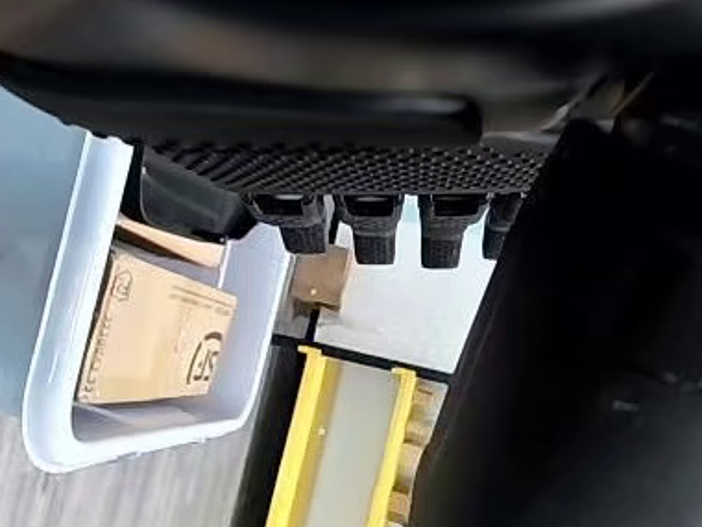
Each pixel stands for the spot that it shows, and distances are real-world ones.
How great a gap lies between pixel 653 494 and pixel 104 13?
0.076 m

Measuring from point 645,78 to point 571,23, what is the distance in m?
0.010

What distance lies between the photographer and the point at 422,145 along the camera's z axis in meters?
0.067

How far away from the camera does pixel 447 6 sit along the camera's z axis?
49 mm

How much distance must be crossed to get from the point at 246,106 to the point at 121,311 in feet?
1.296

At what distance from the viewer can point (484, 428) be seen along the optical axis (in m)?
0.068

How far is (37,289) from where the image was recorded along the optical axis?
31.7cm

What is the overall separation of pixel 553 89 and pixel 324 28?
2.3 cm

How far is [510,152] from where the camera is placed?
0.080 meters

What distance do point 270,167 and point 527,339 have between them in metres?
0.051

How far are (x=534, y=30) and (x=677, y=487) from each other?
5.1cm

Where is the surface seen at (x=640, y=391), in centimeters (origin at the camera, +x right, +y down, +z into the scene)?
(3.1, 1.4, 5.6)

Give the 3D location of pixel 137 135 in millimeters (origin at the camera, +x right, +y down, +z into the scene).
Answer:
(-26, -15, 74)

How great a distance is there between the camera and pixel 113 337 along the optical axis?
1.399 ft

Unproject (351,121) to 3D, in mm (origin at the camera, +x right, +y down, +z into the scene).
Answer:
(0, -16, 63)

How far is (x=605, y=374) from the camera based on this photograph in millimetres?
57

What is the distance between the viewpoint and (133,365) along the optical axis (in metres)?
0.457

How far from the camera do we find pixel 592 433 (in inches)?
2.33
